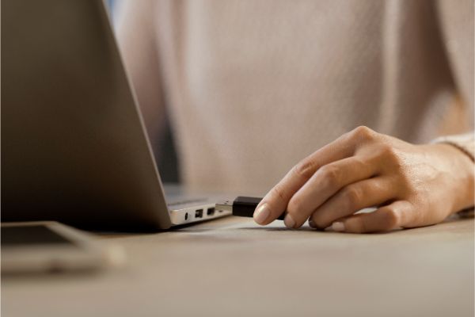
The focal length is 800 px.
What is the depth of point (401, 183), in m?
0.580
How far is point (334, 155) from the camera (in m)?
0.582
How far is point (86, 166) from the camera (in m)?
0.520
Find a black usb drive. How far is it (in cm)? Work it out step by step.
Location: (242, 207)
Edge pixels: (216, 204), (284, 212)
Size in the image = sqrt((284 - 216)**2 + (212 - 204)**2) = 68 px
Actual size ~ 5.0 cm
Depth = focal length * actual size / size in the image = 800 * 5.0 / 68 = 58.8 cm
